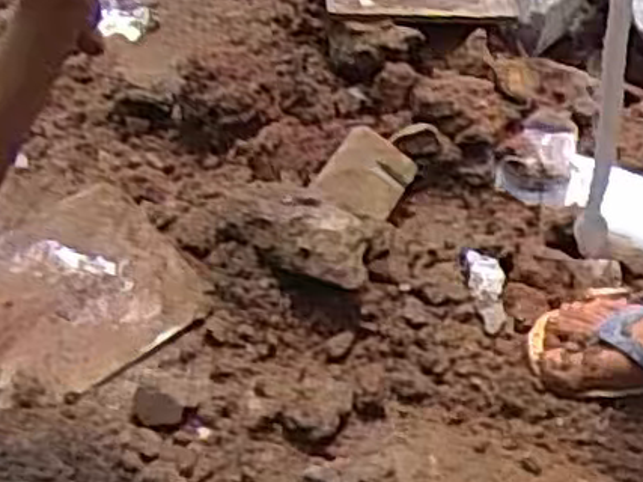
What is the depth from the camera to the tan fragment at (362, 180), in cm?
103.4
